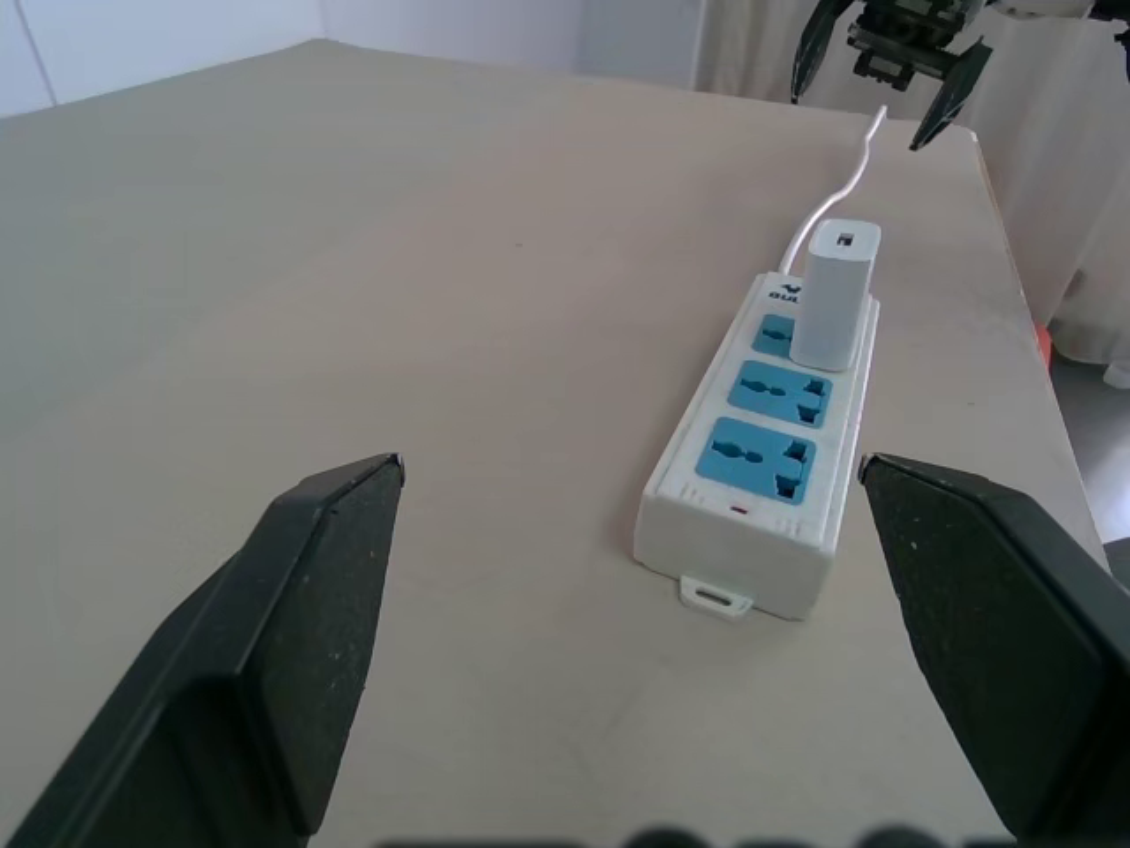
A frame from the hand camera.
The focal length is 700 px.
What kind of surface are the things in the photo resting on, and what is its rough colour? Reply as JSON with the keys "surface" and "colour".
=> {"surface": "tabletop", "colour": "beige-grey"}
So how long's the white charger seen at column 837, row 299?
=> Around 55 mm
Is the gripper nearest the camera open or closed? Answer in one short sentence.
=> The gripper is open.
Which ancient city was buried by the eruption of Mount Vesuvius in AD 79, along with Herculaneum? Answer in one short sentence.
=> Pompeii was buried by the eruption.
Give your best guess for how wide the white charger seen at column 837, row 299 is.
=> Around 23 mm
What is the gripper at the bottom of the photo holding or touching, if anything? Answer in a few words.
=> Nothing
